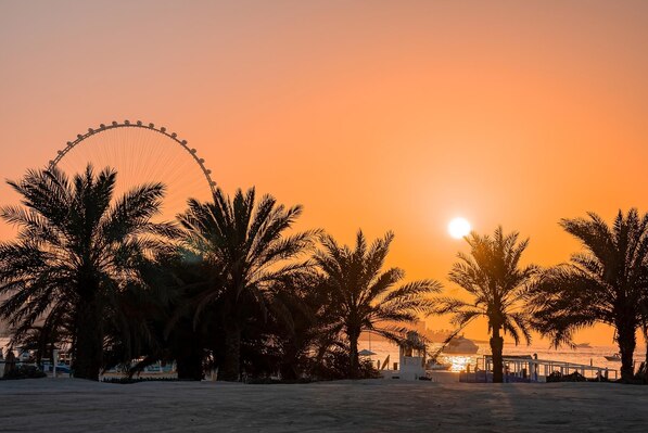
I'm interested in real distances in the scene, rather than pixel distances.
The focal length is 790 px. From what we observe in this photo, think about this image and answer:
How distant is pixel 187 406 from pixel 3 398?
12.5ft

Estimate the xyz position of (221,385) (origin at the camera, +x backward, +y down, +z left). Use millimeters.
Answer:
(-22683, 4886, 2944)

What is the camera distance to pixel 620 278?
33.2m

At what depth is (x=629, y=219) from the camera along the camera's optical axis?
112ft

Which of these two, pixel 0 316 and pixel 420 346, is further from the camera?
pixel 420 346

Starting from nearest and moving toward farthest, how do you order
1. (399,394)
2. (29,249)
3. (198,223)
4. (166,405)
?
(166,405) < (399,394) < (29,249) < (198,223)

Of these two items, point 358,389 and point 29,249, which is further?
point 29,249

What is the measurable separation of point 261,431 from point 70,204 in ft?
57.3

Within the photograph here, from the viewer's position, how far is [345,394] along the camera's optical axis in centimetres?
1834

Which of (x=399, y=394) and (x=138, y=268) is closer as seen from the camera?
(x=399, y=394)

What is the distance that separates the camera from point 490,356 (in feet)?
151

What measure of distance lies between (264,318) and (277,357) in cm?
489

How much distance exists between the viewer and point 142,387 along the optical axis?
2033cm

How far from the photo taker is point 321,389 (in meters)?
20.7

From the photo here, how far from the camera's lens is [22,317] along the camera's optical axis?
26973 mm

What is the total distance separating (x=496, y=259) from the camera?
121 ft

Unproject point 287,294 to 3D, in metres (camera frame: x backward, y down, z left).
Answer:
(-31.46, 3.13, 1.48)

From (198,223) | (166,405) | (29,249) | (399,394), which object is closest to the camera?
(166,405)

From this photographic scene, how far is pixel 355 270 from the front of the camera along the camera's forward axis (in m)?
36.3

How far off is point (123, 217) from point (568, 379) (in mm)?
20028

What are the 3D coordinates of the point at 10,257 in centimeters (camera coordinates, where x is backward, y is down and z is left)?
(-2543, 134, 1015)

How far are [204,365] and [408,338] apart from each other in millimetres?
9747

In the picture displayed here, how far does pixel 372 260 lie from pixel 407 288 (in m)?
2.09
